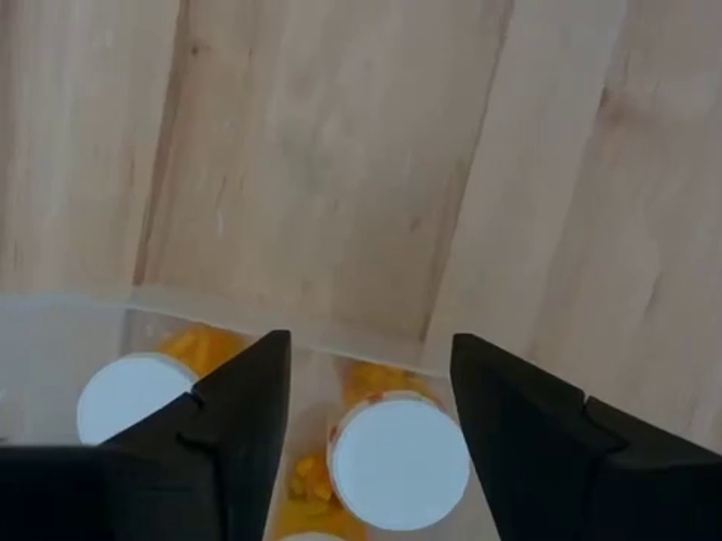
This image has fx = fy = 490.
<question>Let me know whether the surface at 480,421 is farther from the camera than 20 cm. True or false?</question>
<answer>false</answer>
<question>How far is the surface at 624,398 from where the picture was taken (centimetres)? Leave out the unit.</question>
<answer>23.2</answer>
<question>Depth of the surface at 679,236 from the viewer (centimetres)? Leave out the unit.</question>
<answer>22.2</answer>
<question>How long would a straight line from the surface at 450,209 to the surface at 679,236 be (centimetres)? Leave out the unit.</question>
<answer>10.2</answer>
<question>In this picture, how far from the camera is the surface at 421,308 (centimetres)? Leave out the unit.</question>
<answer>22.5</answer>
